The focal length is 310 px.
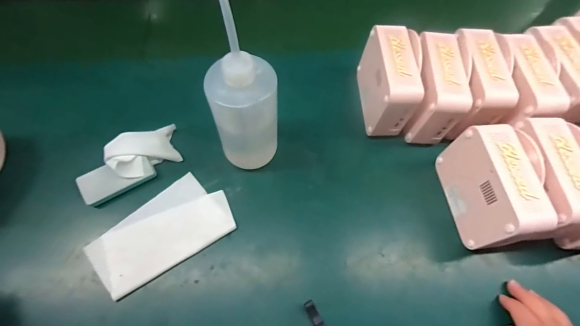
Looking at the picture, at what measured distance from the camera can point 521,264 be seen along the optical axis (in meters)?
0.387

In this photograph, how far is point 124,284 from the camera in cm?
35.0

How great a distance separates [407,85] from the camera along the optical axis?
0.385 m

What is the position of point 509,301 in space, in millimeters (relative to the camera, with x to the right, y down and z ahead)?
(244, 155, 356)

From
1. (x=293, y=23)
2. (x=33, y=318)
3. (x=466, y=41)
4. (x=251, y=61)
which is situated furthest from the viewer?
(x=293, y=23)

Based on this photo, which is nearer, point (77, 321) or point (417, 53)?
point (77, 321)

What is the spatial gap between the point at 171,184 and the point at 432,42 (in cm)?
39.1

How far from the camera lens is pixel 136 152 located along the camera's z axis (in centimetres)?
40.2

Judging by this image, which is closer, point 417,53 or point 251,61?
point 251,61

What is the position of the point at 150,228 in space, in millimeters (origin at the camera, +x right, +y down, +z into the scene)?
(-176, 82, 381)

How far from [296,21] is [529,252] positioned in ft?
2.160

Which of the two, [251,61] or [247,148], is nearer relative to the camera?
[251,61]

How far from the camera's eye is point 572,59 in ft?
1.328

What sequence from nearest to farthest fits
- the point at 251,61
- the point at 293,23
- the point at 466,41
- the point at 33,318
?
1. the point at 251,61
2. the point at 33,318
3. the point at 466,41
4. the point at 293,23

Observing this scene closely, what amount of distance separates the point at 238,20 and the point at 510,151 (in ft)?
2.001

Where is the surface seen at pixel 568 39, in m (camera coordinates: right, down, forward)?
(0.357, -0.159, 0.424)

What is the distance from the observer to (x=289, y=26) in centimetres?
78.0

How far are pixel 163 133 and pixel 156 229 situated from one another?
0.432 feet

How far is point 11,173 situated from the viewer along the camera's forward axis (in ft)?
1.349

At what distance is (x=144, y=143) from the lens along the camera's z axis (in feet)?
1.341

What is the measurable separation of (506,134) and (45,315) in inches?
21.81

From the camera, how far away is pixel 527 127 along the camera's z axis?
36.8cm

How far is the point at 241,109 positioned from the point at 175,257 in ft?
0.639
